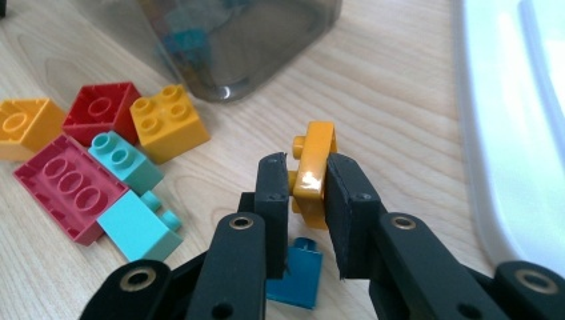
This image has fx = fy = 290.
| camera depth of the small orange brick seen at (315, 156) | 9.7 centimeters. |
| camera depth of the dark blue brick seen at (297, 276) | 11.0 centimeters. |
| camera depth of the point at (411, 26) | 19.5 centimeters. |
| camera depth of the point at (263, 268) | 5.6 centimeters. |
| camera depth of the point at (175, 216) | 12.9 centimeters. |
| camera depth of the point at (69, 278) | 13.1 centimeters. |
| point-to-point distance the small orange brick seen at (315, 156)–the point at (69, 278) | 12.6 centimeters. |
| farther from viewpoint the point at (300, 227) vs the point at (281, 126) | The point at (281, 126). |
